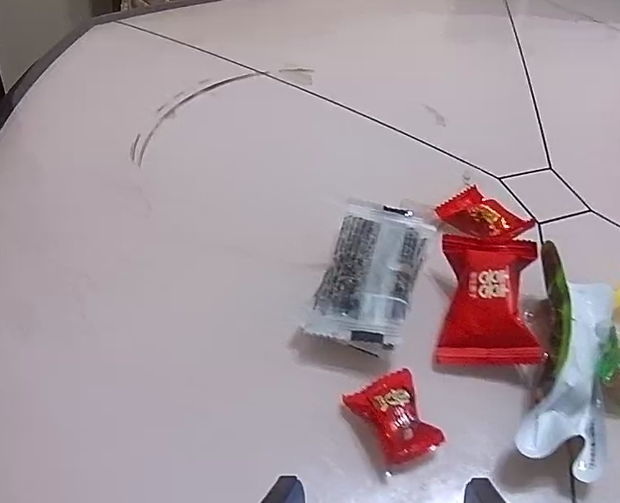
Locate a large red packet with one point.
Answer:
[488,303]

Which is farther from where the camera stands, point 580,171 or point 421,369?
point 580,171

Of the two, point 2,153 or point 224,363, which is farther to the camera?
point 2,153

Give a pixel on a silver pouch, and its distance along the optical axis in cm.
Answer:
(563, 388), 23.9 cm

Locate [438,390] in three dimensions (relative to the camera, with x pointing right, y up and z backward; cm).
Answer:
(5.8, -6.2, -26.8)

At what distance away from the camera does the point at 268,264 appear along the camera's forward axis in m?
0.32

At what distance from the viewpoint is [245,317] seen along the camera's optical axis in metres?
0.30

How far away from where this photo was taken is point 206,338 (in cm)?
28.6

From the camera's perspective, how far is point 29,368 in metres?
0.27

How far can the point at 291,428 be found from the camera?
254mm

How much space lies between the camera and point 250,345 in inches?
11.18

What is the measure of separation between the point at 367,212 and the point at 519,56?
29.9 centimetres

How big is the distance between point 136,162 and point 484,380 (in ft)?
0.83

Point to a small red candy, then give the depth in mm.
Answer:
[392,417], 239 mm

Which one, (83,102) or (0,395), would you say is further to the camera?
(83,102)

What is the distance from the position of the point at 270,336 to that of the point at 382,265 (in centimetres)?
6.2

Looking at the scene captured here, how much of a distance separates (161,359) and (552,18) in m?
0.55

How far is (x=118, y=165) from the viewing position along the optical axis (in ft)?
1.25

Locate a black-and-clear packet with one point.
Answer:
(368, 274)

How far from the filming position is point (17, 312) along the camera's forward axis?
0.30 metres

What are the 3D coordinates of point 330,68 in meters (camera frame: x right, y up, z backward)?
(0.014, 0.146, -0.473)
